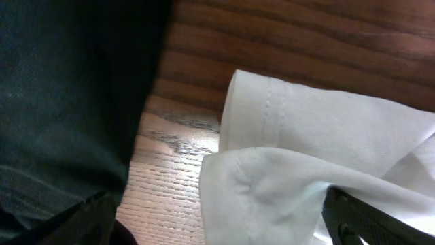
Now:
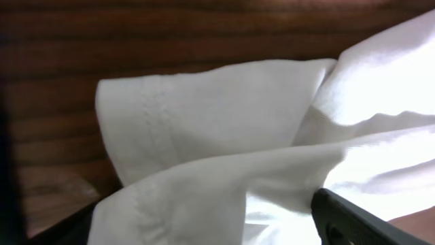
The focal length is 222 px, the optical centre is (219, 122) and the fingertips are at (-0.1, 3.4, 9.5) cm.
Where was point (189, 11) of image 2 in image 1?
[325, 37]
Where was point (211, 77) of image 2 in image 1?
[326, 96]
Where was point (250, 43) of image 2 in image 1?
[367, 79]
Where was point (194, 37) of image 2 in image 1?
[320, 59]
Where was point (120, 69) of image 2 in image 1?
[250, 66]
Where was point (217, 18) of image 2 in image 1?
[347, 49]
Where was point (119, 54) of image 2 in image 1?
[254, 54]
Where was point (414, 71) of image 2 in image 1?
out of view
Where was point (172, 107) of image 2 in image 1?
[289, 108]
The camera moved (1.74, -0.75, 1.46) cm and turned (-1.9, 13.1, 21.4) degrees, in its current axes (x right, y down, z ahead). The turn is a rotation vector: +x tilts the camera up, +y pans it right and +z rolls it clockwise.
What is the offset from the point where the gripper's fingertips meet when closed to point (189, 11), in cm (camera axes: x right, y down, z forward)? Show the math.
Match in image 1: (325, 37)
Lens distortion: small
With the camera's turn undone = (325, 37) rotated by (1.9, -13.1, -21.4) degrees = (233, 12)
Shift in x = 233 - 189 = 44 px
Pixels from centre = 233 - 219 = 14 px
Depth = (focal length * move right - pixels from centre * move ahead) / shift = (222 * 1.74 - 14 * 1.46) / 44 = (386.28 - 20.44) / 44 = 365.84 / 44 = 8.3 cm
Right of the camera = (x - centre x) * depth / focal length = (189 - 219) * 8.3 / 222 = -1.1 cm
Down from the camera = (y - centre y) * depth / focal length = (11 - 122) * 8.3 / 222 = -4.2 cm
Offset = (right, down, depth) - fingertips = (-1.1, -4.2, 8.3) - (-0.1, 3.4, 9.5) = (-1.0, -7.6, -1.2) cm
Would the fingertips close on that exact spot? no
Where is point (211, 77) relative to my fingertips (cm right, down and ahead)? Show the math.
Match in image 1: (326, 96)
Lens distortion: small
With the camera's turn undone = (326, 96) rotated by (1.9, -13.1, -21.4) degrees = (254, 65)
Shift in x = 254 - 211 = 43 px
Pixels from centre = 254 - 219 = 35 px
Depth = (focal length * move right - pixels from centre * move ahead) / shift = (222 * 1.74 - 35 * 1.46) / 43 = (386.28 - 51.1) / 43 = 335.18 / 43 = 7.8 cm
Right of the camera = (x - centre x) * depth / focal length = (211 - 219) * 7.8 / 222 = -0.3 cm
Down from the camera = (y - centre y) * depth / focal length = (77 - 122) * 7.8 / 222 = -1.6 cm
Offset = (right, down, depth) - fingertips = (-0.3, -1.6, 7.8) - (-0.1, 3.4, 9.5) = (-0.2, -5.0, -1.7) cm
Would the fingertips close on that exact spot? no
